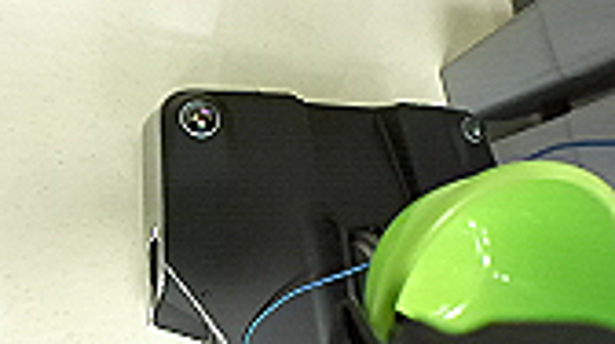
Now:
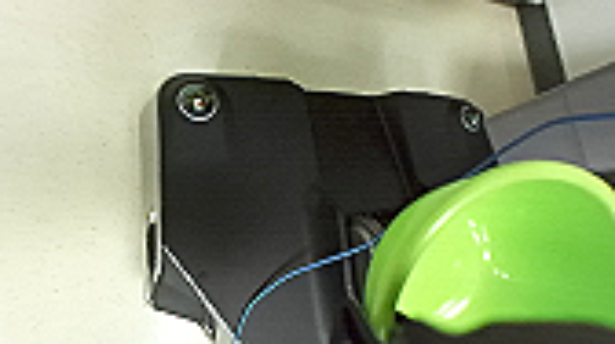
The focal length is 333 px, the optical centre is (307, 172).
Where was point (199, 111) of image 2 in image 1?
[202, 128]
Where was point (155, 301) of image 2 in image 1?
[158, 319]
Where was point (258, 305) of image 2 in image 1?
[261, 323]
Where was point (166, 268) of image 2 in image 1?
[169, 287]
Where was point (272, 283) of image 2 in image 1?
[276, 302]
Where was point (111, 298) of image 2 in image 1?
[113, 315]
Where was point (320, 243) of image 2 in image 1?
[323, 261]
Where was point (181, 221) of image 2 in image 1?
[184, 239]
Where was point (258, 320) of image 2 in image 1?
[261, 337]
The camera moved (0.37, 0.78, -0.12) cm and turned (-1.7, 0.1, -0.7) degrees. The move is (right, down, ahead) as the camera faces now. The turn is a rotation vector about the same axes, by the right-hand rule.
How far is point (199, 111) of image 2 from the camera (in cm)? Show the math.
In image 1: (202, 128)
Lens distortion: small
Without the rotation = (202, 128) rotated by (1.7, -0.1, 0.7) degrees = (202, 117)
Shift in y = 117 - 111 = 6 px, too small to triangulate
Estimated depth ~ 46.9 cm
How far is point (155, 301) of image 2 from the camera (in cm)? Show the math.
In image 1: (158, 319)
Lens distortion: small
Without the rotation = (158, 319) rotated by (1.7, -0.1, 0.7) degrees = (157, 306)
Shift in y = 306 - 301 = 5 px, too small to triangulate
Estimated depth ~ 45.8 cm
